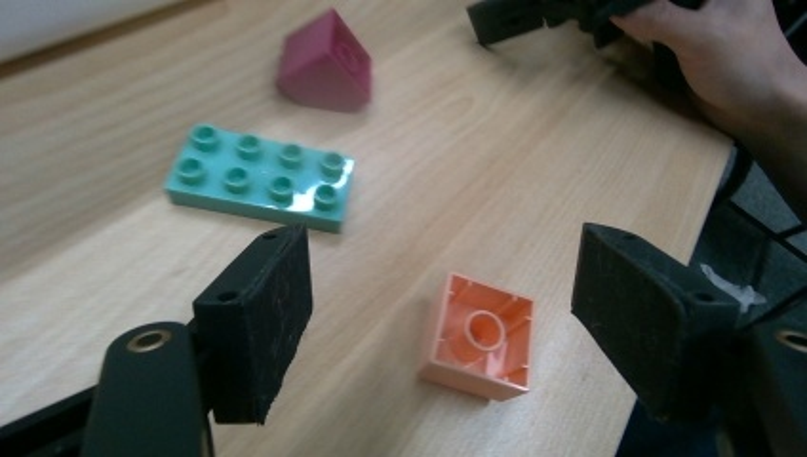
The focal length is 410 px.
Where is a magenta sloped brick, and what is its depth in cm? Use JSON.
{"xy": [326, 63], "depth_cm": 17.0}
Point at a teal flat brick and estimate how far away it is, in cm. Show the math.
Position in the image: (259, 178)
Edge pixels: (174, 161), (348, 192)
Apparent size = sqrt((348 - 174)**2 + (192 - 161)**2) = 177 px
Real size ~ 6.2 cm
Distance from the camera = focal length * real size / apparent size = 410 * 6.2 / 177 = 14.4 cm
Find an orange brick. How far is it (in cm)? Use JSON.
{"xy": [480, 336], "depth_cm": 13.6}
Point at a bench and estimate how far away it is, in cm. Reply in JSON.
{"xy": [493, 162], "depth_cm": 20.0}
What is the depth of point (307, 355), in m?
0.136
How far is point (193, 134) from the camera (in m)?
0.152
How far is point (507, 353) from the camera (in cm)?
13.4
